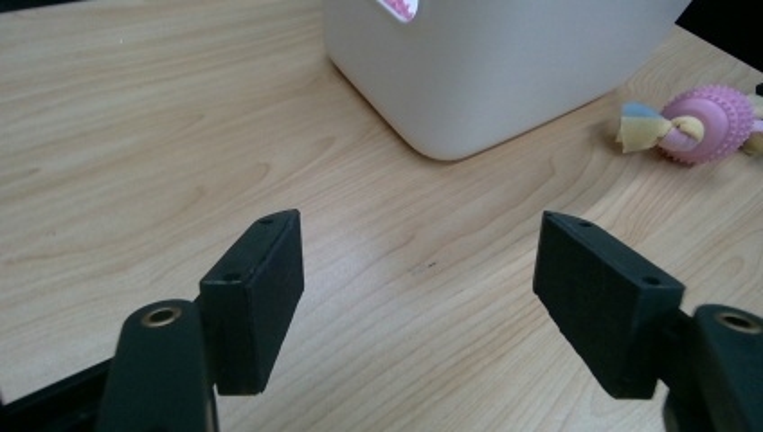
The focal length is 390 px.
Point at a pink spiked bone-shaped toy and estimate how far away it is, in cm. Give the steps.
Position in the image: (708, 123)
Edge pixels: (690, 90), (690, 164)
Size in pixels = 164 - 90 = 74 px
Actual size ≈ 5.4 cm
Depth = focal length × actual size / size in pixels = 390 × 5.4 / 74 = 28.5 cm
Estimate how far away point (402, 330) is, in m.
0.204
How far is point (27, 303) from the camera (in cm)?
18.6
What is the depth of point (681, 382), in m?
0.063
